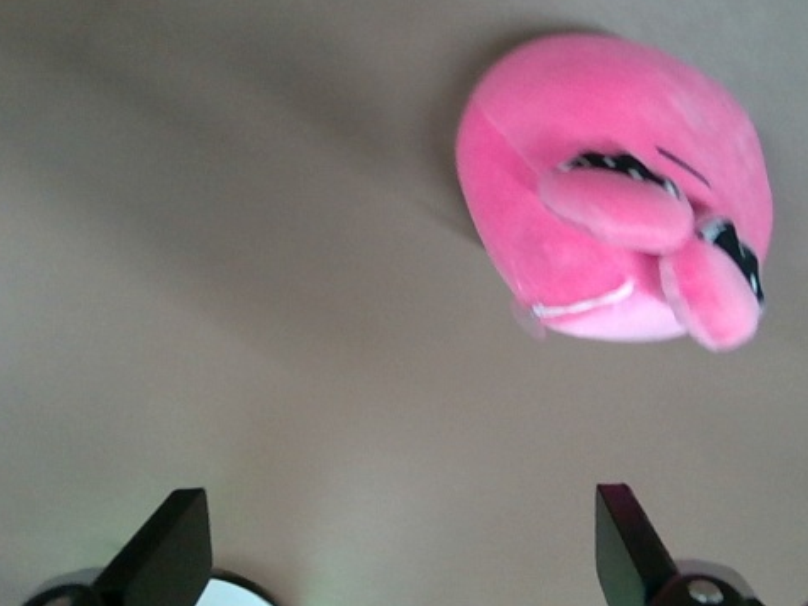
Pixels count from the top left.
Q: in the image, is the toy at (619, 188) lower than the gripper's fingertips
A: no
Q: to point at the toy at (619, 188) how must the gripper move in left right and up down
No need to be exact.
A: right by 80 mm, up by 76 mm
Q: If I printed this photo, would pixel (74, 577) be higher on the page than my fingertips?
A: no
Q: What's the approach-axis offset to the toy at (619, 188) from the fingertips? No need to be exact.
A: 103 mm
